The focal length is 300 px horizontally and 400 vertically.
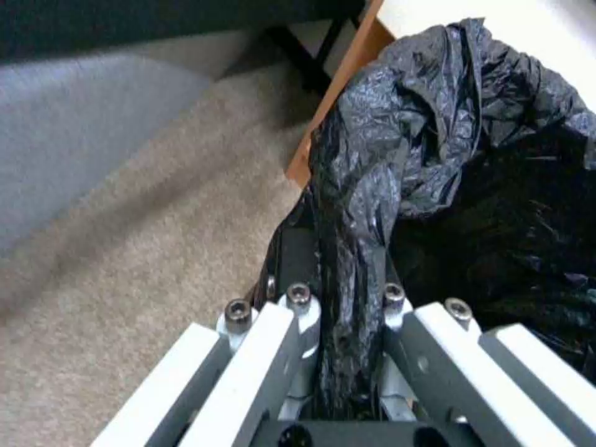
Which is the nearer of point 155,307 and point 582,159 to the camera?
point 582,159

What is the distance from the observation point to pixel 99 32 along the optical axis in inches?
9.61

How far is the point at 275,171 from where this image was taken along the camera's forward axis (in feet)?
1.990

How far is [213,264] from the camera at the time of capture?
1.428 feet

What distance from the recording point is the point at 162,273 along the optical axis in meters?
0.390

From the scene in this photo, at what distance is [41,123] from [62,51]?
54 millimetres

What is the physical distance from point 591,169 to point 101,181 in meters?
0.482

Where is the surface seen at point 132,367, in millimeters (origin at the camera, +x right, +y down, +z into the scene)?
(-176, 116, 325)

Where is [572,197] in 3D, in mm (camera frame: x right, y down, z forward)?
(161, -12, 175)

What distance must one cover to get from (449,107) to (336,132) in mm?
66

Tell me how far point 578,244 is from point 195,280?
38.5 cm

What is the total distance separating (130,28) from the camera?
0.868ft

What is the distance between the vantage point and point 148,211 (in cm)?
41.9

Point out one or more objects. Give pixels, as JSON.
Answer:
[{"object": "black bag", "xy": [397, 143]}]

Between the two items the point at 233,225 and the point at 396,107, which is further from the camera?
the point at 233,225

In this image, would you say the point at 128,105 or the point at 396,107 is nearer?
the point at 396,107

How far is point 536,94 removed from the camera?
0.539 feet

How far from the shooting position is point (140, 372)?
327mm
